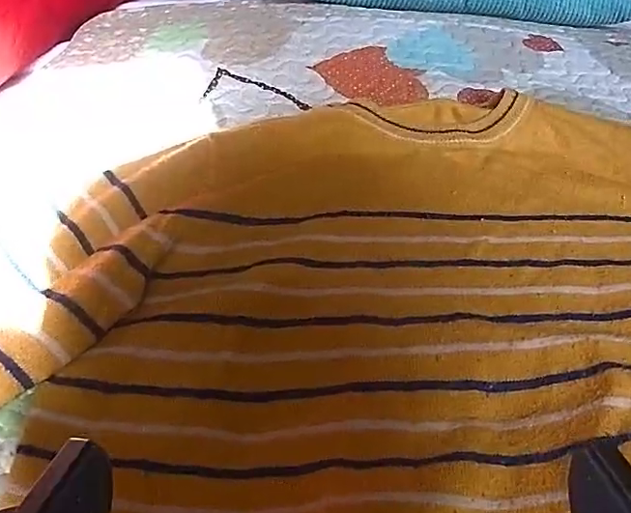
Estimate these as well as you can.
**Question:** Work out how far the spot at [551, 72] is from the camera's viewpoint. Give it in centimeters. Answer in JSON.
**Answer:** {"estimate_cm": 51.8}

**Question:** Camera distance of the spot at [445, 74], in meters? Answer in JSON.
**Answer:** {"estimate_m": 0.510}

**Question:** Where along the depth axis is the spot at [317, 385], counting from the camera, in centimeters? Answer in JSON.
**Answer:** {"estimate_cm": 25.3}

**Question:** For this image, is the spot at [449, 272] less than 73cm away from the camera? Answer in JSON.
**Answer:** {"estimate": true}

